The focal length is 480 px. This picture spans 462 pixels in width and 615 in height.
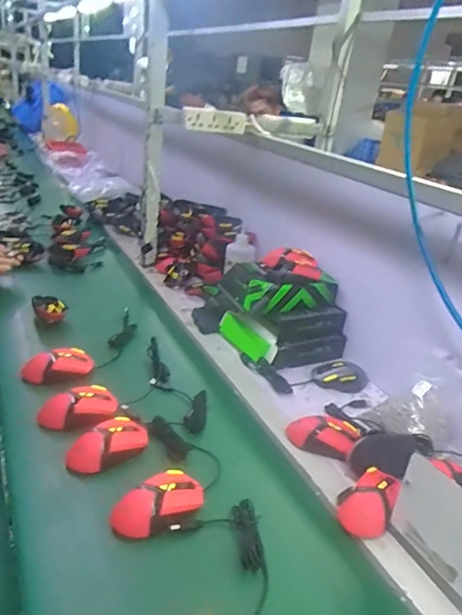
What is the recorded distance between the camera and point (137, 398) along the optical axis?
87.3 centimetres

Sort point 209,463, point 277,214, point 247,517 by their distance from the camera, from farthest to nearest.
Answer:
point 277,214 → point 209,463 → point 247,517

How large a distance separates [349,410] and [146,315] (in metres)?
0.545

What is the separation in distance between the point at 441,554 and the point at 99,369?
25.98 inches

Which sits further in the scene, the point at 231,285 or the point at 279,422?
the point at 231,285

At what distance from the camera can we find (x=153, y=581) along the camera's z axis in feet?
1.820

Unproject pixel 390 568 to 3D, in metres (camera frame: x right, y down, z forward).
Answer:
(0.203, 0.333, 0.599)

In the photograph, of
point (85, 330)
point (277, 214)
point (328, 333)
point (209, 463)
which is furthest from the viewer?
point (277, 214)

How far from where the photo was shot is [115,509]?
0.614m

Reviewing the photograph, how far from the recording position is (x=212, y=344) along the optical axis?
3.527ft

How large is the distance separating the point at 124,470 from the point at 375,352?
951 mm

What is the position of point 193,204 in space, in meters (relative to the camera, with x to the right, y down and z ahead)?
(-0.124, -0.339, 1.609)

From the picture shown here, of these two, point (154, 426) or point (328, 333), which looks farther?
point (328, 333)

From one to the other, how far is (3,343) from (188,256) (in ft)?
1.997

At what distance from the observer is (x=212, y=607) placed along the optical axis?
52.6 cm

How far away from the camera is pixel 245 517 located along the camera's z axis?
637 millimetres

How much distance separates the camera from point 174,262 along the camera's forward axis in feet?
4.829

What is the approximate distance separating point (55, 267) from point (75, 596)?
1052mm

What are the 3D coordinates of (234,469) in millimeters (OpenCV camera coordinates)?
(5, 247, 723)

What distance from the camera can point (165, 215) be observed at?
1.633 meters

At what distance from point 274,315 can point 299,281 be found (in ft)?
0.324

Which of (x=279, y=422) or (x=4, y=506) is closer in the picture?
(x=4, y=506)

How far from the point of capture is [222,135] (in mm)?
1438
